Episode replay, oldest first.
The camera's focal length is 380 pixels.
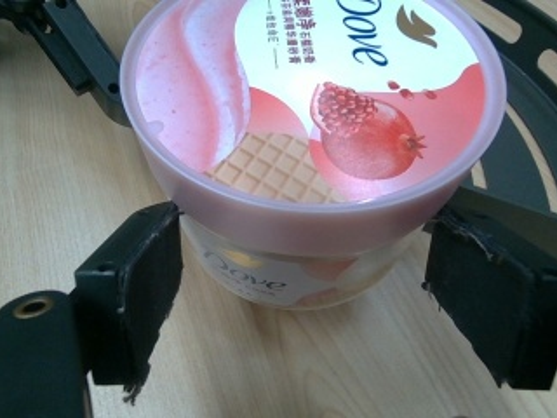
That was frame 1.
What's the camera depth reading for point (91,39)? approximately 10.5 cm
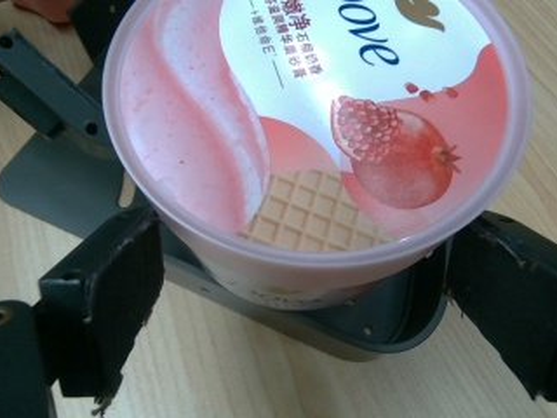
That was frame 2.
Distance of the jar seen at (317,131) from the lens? approximately 7.0 cm
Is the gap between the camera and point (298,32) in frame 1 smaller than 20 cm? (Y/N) Y
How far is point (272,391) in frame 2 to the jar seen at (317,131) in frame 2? approximately 13.0 cm
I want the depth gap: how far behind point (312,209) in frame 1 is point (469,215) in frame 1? approximately 2.3 cm
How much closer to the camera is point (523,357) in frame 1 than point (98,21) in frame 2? 14.7 cm
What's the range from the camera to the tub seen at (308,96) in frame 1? approximately 8.0 cm
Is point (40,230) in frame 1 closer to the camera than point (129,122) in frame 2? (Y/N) N
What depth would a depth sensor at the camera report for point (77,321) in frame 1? approximately 6.4 cm
